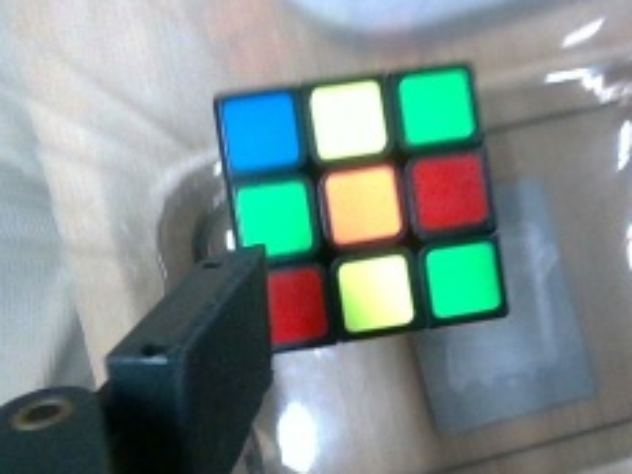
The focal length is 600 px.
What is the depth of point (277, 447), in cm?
18.5
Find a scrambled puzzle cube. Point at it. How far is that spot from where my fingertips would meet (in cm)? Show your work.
Where the fingertips would meet: at (448, 294), depth ≈ 11.2 cm
Scrambled puzzle cube: at (362, 206), depth ≈ 12.6 cm
Forward = object depth − fingertip depth = 12.6 − 11.2 = 1.4 cm
Right of the fingertips ≈ -1.7 cm
Down from the fingertips ≈ -1.8 cm
Total distance = √(forward² + right² + down²) = √(1.4² + (-1.7)² + (-1.8)²) = 2.8 cm
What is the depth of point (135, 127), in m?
0.18
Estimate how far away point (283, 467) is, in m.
0.18
